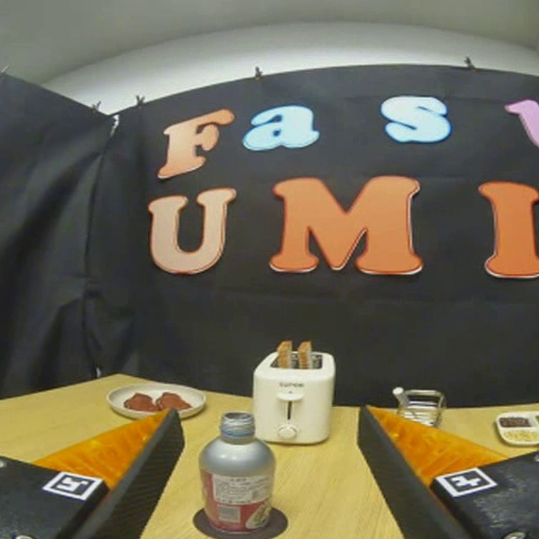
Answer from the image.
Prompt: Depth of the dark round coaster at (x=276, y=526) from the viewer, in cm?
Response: about 29.9 cm

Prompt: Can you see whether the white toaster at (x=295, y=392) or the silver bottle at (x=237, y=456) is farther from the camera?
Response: the white toaster

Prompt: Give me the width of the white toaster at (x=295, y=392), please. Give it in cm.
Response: about 12.3 cm

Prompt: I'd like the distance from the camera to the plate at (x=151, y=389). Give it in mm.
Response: about 814 mm

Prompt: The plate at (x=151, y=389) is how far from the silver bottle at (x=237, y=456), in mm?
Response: about 611 mm

